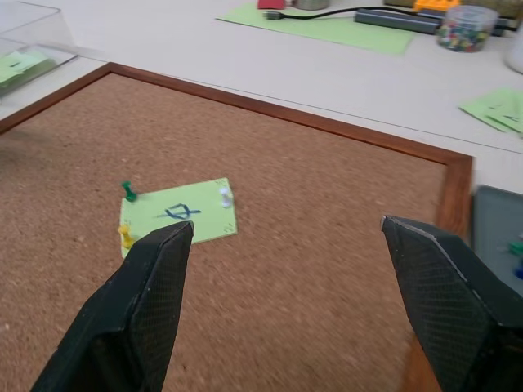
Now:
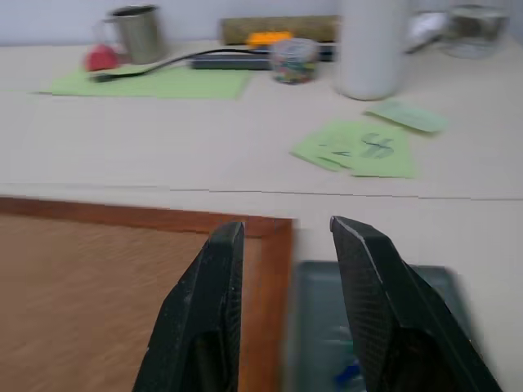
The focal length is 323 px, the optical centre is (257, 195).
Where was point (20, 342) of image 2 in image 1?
[261, 186]
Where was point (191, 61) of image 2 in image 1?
[356, 14]
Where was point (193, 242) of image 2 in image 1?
[383, 154]
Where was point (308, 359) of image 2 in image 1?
[484, 252]
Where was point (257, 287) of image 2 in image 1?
[443, 195]
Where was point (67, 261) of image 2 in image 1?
[283, 144]
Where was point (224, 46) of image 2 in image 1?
[385, 5]
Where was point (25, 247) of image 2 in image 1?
[248, 129]
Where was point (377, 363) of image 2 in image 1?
on the gripper
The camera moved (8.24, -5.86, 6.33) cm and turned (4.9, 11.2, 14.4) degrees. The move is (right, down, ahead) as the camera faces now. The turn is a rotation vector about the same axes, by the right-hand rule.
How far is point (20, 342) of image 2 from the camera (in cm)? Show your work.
Same point in image 1: (261, 186)
Lens distortion: small
With the camera's turn undone = (261, 186) rotated by (-4.9, -11.2, -14.4) degrees = (199, 221)
Shift in x = 199 - 20 = 179 px
Pixels from centre = 199 - 257 = -58 px
Depth = (focal length * move right - pixels from centre * move ahead) / shift = (323 * 8.24 - (-58) * 6.33) / 179 = (2661.52 - (-367.14)) / 179 = 3028.66 / 179 = 16.9 cm
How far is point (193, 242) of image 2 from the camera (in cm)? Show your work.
Same point in image 1: (383, 154)
Lens distortion: small
With the camera's turn undone = (383, 154) rotated by (-4.9, -11.2, -14.4) degrees = (305, 162)
Shift in x = 305 - 193 = 112 px
Pixels from centre = 305 - 257 = 48 px
Depth = (focal length * move right - pixels from centre * move ahead) / shift = (323 * 8.24 - 48 * 6.33) / 112 = (2661.52 - 303.84) / 112 = 2357.68 / 112 = 21.1 cm
